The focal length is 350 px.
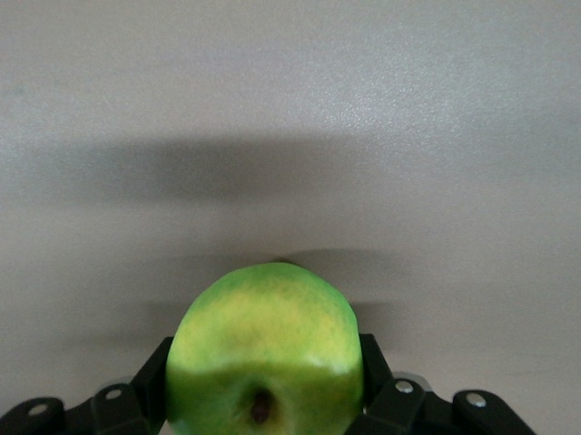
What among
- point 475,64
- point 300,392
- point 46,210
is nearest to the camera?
point 300,392

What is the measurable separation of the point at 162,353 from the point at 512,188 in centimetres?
16.3

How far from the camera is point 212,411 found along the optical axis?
0.374 ft

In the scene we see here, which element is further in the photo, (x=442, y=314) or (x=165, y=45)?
(x=442, y=314)

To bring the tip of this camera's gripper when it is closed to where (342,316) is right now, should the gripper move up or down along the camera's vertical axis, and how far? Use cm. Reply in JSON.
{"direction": "up", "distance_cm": 2.4}

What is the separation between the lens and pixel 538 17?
5.50 inches

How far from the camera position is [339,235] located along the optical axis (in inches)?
6.46

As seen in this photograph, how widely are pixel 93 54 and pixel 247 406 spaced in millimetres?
156

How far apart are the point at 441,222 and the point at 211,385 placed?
0.388 feet

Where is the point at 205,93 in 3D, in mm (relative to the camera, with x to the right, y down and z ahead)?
(-38, -55, 152)

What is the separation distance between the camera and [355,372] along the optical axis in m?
0.120

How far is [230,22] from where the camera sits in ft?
0.477

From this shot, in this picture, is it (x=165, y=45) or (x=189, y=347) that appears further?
(x=165, y=45)

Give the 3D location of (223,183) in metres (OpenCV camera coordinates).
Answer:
(-0.032, -0.016, 0.161)

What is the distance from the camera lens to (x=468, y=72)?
145 millimetres

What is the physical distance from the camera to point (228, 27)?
14.6 cm

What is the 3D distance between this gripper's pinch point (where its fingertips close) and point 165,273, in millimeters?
62

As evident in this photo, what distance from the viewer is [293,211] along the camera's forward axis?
6.40 inches

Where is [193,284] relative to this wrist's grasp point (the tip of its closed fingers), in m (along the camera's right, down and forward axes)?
(-0.038, -0.027, 0.010)

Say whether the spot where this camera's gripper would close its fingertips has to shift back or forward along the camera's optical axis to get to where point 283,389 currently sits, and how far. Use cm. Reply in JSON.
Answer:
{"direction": "back", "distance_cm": 5.1}

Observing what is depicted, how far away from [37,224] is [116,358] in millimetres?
79

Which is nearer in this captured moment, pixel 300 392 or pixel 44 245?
pixel 300 392

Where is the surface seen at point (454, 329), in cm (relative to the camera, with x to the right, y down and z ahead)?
(8.0, 5.5, 17.2)

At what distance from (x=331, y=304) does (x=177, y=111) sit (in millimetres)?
106

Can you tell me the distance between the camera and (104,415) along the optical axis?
9.7cm

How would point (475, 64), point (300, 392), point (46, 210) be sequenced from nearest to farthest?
point (300, 392) → point (475, 64) → point (46, 210)

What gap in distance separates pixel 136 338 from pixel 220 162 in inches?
4.05
